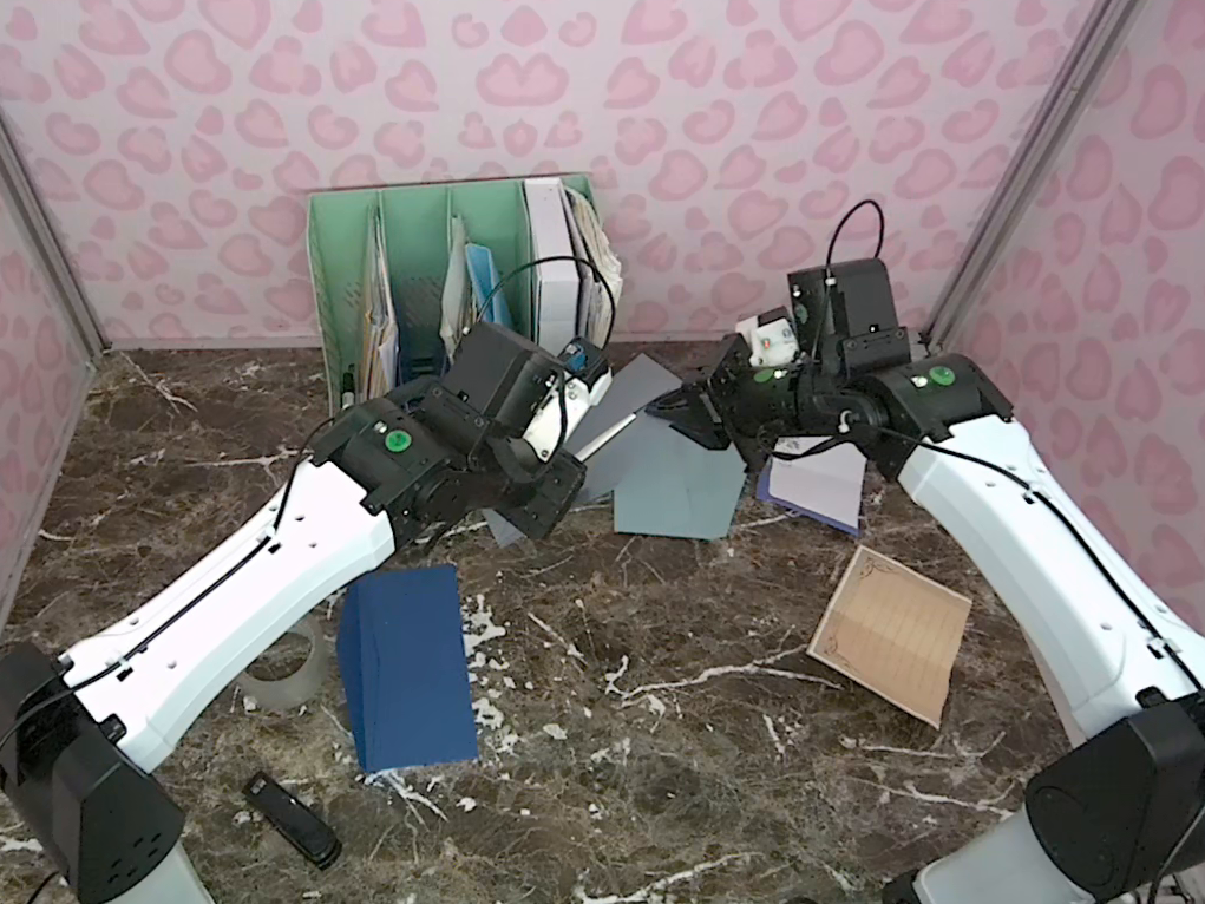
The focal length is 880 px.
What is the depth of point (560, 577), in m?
1.00
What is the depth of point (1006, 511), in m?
0.50
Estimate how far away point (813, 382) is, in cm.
64.7
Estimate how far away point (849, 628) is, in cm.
95.5
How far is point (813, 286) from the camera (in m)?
0.62
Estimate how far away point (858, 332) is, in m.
0.60
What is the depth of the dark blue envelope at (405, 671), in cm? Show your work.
Edge pixels: (345, 679), (465, 663)
Real size ≈ 12.7 cm
Apparent size = √((465 - 345)² + (679 - 663)²) = 121 px
Depth = focal length × real size / apparent size = 880 × 12.7 / 121 = 92.4 cm
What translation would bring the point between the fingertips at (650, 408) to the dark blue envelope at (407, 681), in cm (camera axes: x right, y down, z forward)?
-22.7, 28.3, 13.0
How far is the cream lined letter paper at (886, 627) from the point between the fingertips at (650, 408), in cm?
40.8
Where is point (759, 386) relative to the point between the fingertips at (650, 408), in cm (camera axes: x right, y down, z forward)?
6.1, -1.7, -11.0
